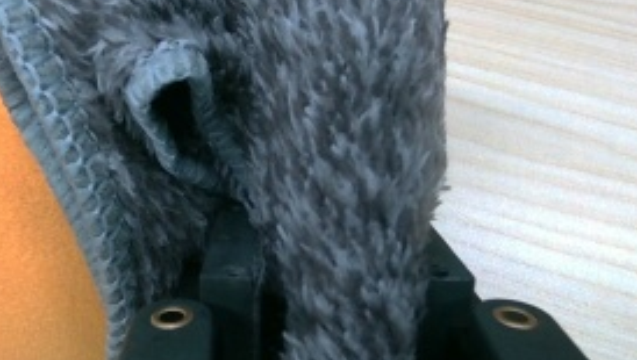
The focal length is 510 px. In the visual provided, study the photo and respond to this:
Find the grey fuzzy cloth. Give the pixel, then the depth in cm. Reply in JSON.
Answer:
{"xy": [303, 101], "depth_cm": 7.1}

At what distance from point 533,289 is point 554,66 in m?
0.097

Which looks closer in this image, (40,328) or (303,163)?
(303,163)

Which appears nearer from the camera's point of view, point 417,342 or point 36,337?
point 417,342

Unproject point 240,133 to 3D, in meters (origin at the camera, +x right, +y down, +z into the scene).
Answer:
(-0.014, -0.008, 0.091)

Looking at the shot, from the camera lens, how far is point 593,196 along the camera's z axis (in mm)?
186

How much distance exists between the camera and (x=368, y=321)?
6.9 cm

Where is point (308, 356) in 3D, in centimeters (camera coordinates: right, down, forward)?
(-0.2, 2.5, 7.0)

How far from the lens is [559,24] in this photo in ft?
0.743

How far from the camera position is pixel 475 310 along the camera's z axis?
7.4 centimetres

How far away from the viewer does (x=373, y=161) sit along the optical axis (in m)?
0.070

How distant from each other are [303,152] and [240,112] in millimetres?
24

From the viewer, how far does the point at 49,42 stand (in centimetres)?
8.7

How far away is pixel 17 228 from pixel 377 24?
0.094m

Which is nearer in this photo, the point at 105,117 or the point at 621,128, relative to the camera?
the point at 105,117

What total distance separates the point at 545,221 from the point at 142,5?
14.8 cm

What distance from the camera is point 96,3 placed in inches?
3.55

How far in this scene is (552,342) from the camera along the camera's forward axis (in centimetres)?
6.7
